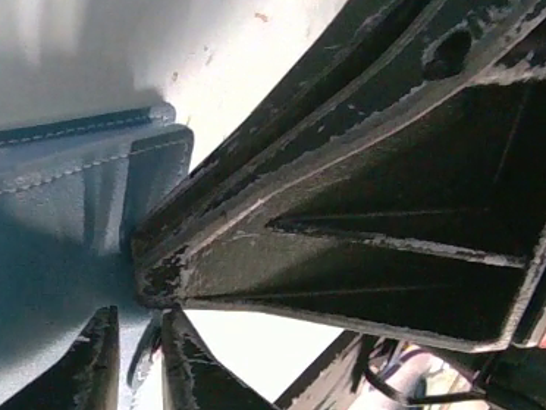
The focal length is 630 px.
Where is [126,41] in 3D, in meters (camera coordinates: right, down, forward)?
(-0.032, -0.036, 0.138)

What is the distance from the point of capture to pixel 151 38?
145 mm

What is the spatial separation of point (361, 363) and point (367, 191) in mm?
387

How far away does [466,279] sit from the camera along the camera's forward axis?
0.146 metres

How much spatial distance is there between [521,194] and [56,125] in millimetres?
92

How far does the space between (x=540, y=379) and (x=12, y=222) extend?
45.3cm

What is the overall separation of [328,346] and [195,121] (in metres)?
0.270

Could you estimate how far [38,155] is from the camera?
11.6 cm

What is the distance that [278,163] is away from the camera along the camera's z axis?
0.410ft

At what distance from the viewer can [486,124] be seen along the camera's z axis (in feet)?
0.421

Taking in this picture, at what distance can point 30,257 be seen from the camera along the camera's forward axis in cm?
11.8

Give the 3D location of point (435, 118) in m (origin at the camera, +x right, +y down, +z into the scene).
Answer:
(0.029, -0.016, 0.125)

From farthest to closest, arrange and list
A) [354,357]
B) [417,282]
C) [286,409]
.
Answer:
[354,357] > [286,409] > [417,282]

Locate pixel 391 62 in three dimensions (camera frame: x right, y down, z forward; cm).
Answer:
(2.0, -2.5, 12.0)

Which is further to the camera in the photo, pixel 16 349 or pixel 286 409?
pixel 286 409

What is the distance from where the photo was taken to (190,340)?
11.7 cm

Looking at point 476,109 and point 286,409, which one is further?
point 286,409

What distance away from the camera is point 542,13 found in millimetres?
102

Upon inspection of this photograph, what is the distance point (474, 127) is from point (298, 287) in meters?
0.048

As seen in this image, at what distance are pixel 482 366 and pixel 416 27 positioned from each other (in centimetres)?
44.6

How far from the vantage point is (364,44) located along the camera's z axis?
0.131 metres

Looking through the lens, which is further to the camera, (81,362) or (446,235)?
(446,235)

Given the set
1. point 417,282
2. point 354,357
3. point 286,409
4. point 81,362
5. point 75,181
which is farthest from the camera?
point 354,357
